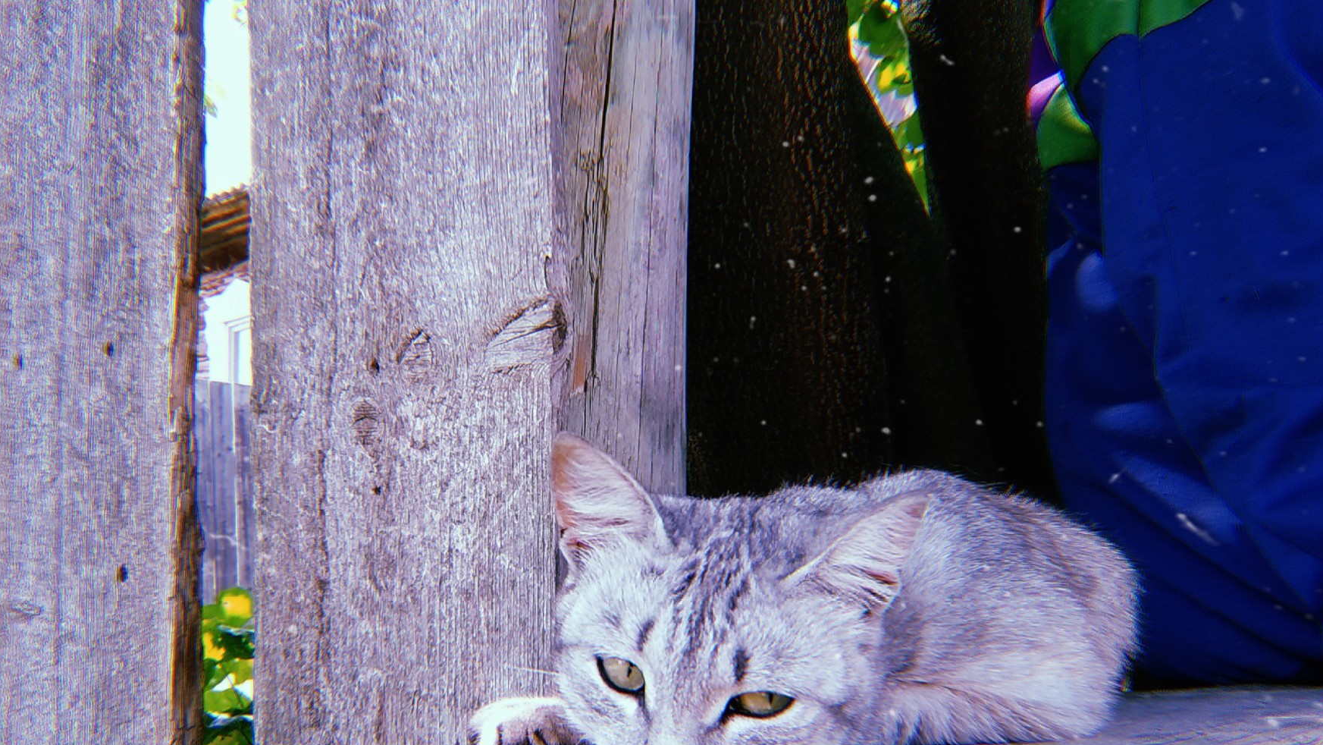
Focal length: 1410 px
<question>Which of the spot at <152, 479> and the gray tabby cat at <807, 635> is the camera farther from?</question>
<answer>the spot at <152, 479></answer>
<question>what is distance of the spot at <352, 568> to the camera
No need to be exact. Spell it out.</question>
<answer>sixty-three centimetres</answer>
<question>Estimate the camera's range to the spot at <109, 380>. No need to be exact. Spell it out.</question>
<answer>sixty-nine centimetres</answer>
<question>What depth does the camera see the spot at <26, 114> at? No need to be exact. Spell it out.</question>
<answer>seventy-three centimetres</answer>
